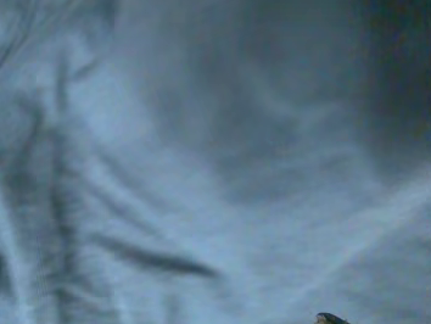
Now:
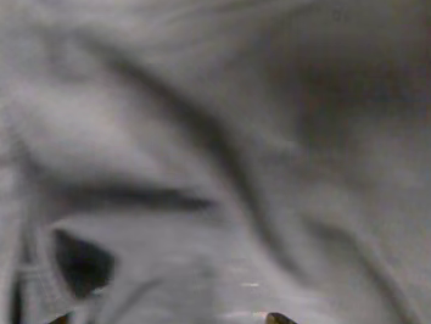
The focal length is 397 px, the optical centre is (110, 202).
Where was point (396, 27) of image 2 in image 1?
[214, 94]
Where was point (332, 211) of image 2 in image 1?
[189, 250]
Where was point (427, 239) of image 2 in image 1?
[269, 269]
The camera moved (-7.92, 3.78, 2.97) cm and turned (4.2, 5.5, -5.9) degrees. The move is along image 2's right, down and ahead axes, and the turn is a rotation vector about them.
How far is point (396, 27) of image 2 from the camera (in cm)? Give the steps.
Match in image 1: (214, 94)
Lens distortion: small
With the camera's turn undone = (214, 94) rotated by (-4.2, -5.5, 5.9) degrees = (182, 135)
Disparity in x = 182 - 396 = -214 px
Pixels from centre = 182 - 110 = 72 px
Depth = (focal length * move right - pixels from centre * move ahead) / disparity = (397 * (-7.92) - 72 * 2.97) / (-214) = (-3144.24 - 213.84) / (-214) = -3358.08 / (-214) = 15.7 cm
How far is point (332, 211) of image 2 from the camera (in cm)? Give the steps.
Match in image 1: (189, 250)
Lens distortion: small
With the camera's turn undone = (189, 250) rotated by (-4.2, -5.5, 5.9) degrees = (144, 285)
Disparity in x = 144 - 332 = -188 px
Pixels from centre = 144 - 110 = 34 px
Depth = (focal length * move right - pixels from centre * move ahead) / disparity = (397 * (-7.92) - 34 * 2.97) / (-188) = (-3144.24 - 100.98) / (-188) = -3245.22 / (-188) = 17.3 cm
